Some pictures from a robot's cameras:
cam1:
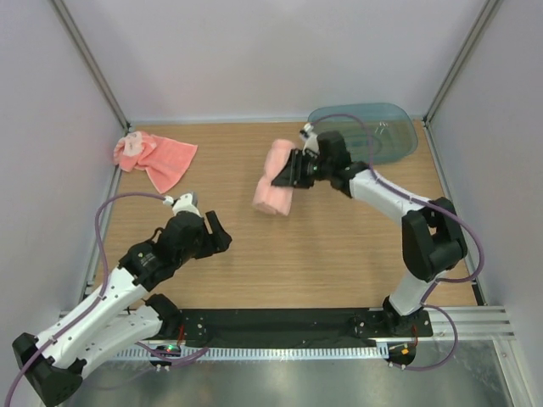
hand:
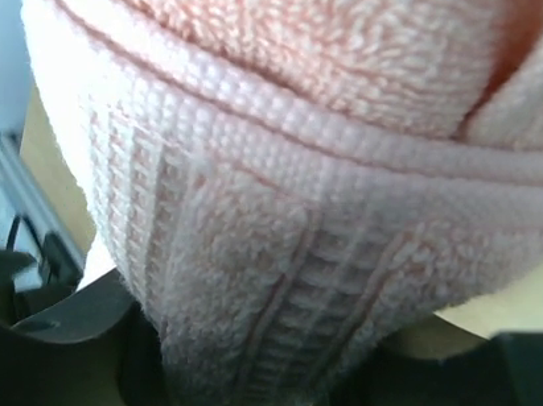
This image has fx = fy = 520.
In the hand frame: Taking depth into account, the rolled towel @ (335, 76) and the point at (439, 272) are 3.1 cm apart.
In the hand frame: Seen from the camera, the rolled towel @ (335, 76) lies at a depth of 6.3 cm.
